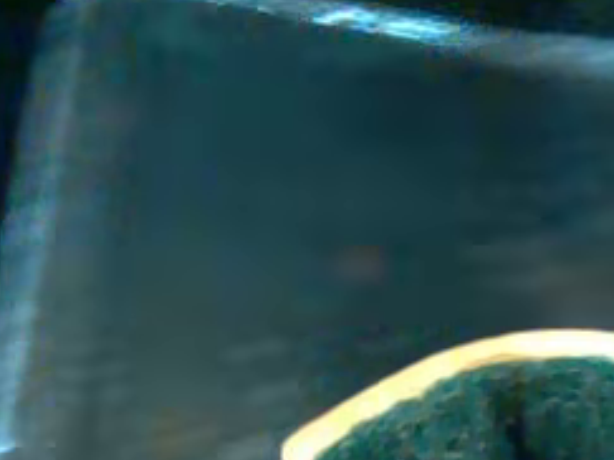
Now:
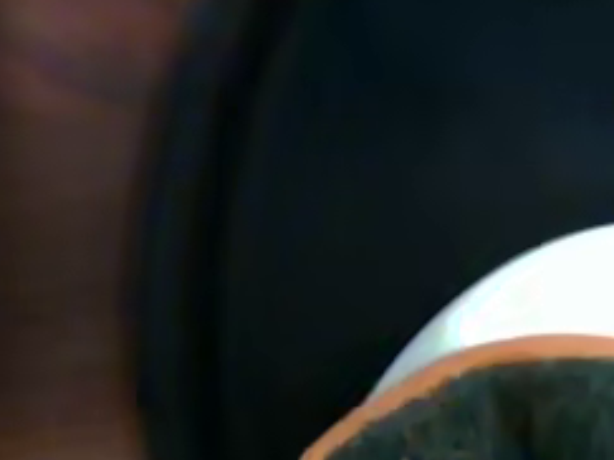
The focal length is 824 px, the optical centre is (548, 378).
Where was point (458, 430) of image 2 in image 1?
moved
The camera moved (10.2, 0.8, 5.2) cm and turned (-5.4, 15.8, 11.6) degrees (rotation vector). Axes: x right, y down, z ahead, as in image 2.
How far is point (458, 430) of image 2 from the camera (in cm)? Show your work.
Same point in image 1: it moved, so can't triangulate
Depth: about 9.8 cm
